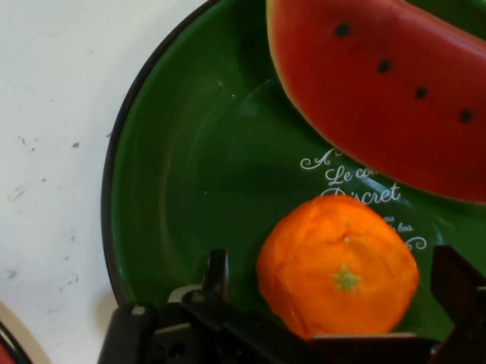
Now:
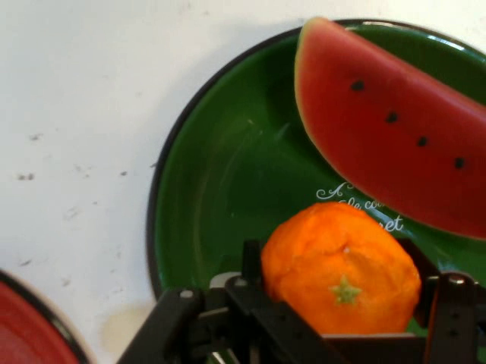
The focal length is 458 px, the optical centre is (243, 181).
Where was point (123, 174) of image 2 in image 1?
[74, 145]
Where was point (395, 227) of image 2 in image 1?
[391, 197]
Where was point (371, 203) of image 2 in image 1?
[363, 171]
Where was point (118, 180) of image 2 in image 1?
[68, 154]
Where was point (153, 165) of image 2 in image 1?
[109, 135]
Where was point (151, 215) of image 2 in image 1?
[105, 193]
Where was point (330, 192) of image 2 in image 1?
[316, 160]
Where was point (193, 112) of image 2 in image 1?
[151, 71]
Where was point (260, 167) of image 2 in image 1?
[233, 134]
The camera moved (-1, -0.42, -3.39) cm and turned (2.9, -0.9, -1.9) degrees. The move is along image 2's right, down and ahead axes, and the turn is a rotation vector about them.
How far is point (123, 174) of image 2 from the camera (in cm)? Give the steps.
Match in image 1: (74, 145)
Lens distortion: small
With the camera's turn undone = (74, 145) rotated by (-2.9, 0.9, 1.9) degrees = (84, 163)
Parallax in x = 84 − 123 = -39 px
Pixels from centre = 84 − 243 = -159 px
Depth = (focal length × move right − pixels from centre × move ahead) ÷ parallax = (458 × (-1) − (-159) × (-3.39)) ÷ (-39) = (-458 − 539.01) ÷ (-39) = -997.01 ÷ (-39) = 25.6 cm
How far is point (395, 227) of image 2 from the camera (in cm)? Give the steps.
Match in image 1: (391, 197)
Lens distortion: small
With the camera's turn undone = (391, 197) rotated by (-2.9, 0.9, 1.9) degrees = (398, 225)
Parallax in x = 398 − 395 = 3 px, too small to triangulate
Depth ≈ 25.6 cm
